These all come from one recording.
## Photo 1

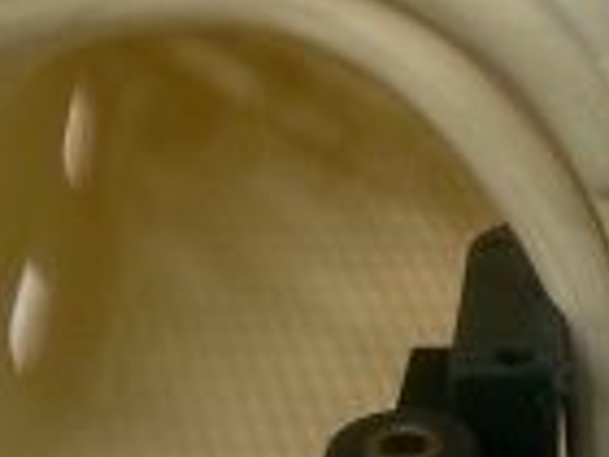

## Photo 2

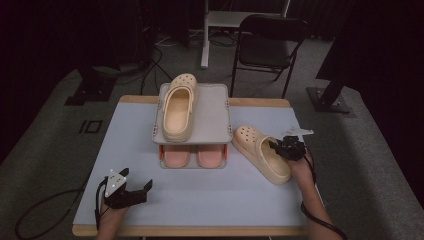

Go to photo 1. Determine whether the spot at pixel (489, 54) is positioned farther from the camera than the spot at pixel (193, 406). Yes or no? no
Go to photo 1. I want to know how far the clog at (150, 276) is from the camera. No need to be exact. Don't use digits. seventeen centimetres
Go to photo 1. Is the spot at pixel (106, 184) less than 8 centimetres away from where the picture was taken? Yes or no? no
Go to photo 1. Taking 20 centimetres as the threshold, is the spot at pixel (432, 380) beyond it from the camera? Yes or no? no
